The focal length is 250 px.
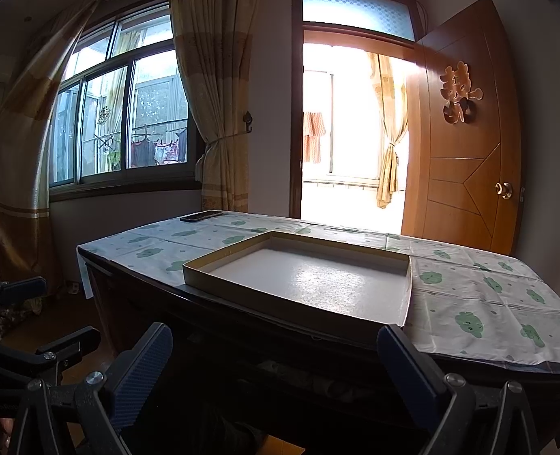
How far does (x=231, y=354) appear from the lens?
0.933ft

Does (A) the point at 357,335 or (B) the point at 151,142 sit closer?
(A) the point at 357,335

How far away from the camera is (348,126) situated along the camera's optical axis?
2496 millimetres

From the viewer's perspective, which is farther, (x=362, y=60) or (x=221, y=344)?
(x=362, y=60)

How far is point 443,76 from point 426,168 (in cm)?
53.0

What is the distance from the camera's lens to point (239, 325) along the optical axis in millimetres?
260

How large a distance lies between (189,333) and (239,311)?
128mm

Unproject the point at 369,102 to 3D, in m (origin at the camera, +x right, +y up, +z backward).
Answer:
(0.985, 1.412, -2.408)

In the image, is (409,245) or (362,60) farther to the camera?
(362,60)

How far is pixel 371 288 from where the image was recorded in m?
0.332

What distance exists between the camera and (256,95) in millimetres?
1204

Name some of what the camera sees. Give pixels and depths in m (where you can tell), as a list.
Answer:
- curtain (213, 108): 1.146 m
- open doorway (347, 136): 2.525 m
- window (121, 123)
- door (469, 148): 0.808 m

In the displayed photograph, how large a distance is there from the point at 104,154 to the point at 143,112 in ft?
1.340

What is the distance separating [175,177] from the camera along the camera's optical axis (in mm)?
1298

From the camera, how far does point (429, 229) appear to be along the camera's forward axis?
116.3 cm

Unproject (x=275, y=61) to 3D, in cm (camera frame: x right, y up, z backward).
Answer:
(-2.1, 91.9, -115.4)

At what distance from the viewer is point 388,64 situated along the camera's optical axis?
2.241 metres

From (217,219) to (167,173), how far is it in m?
0.785
